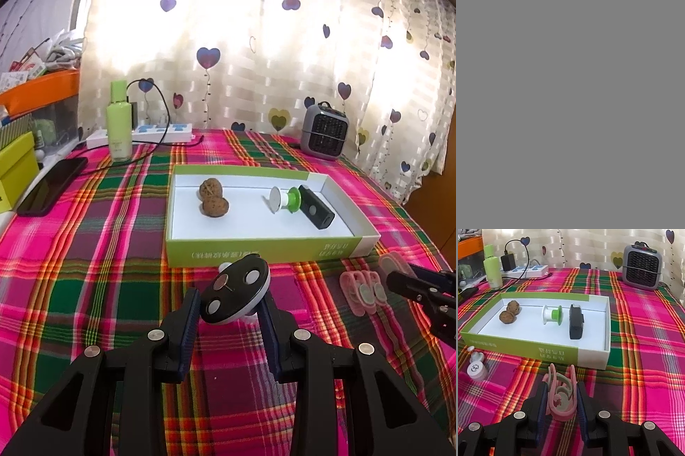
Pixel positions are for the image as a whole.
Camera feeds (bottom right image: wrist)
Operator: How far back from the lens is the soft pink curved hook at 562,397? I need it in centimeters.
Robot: The depth is 10.7cm.
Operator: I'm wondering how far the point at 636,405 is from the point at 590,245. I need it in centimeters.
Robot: approx 56.7cm
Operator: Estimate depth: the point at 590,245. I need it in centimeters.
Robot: Maybe 49.4cm.
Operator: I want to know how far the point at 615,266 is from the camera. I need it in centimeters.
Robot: That's 54.6cm.
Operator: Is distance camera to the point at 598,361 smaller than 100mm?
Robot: no
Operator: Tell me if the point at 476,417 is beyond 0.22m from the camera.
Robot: no
